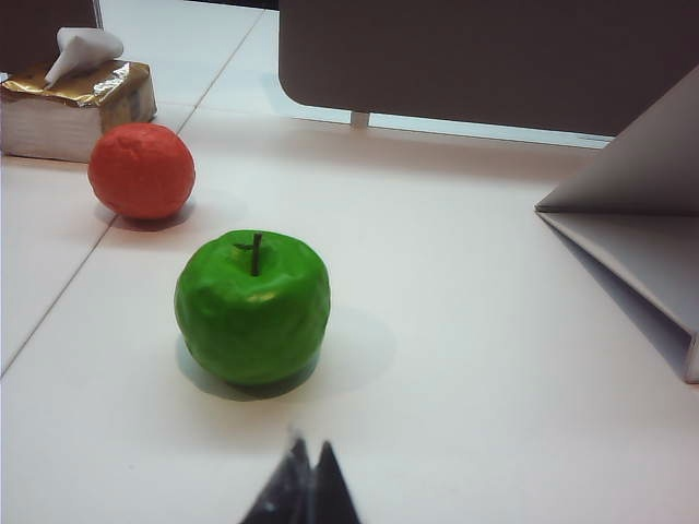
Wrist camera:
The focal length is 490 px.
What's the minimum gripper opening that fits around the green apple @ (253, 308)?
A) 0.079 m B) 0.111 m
A
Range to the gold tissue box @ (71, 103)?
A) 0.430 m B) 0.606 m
A
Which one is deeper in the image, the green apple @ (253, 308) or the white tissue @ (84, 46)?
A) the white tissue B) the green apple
A
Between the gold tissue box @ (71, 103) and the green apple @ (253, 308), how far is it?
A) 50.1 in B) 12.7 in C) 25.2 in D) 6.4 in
B
